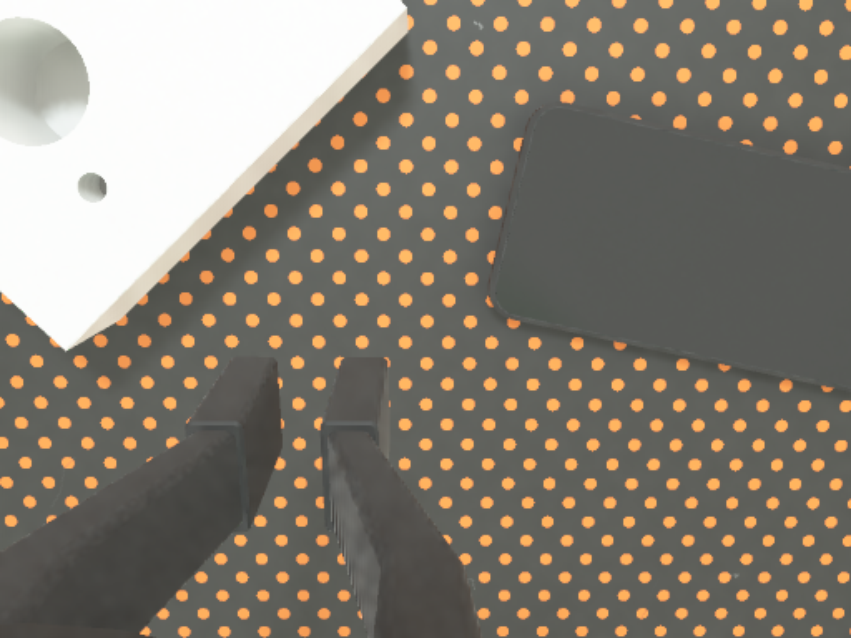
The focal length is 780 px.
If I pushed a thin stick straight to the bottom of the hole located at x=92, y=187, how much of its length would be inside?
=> 1.5 cm
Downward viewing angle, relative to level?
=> 78°
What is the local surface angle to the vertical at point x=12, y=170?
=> 90°
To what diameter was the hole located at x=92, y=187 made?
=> 0.8 cm
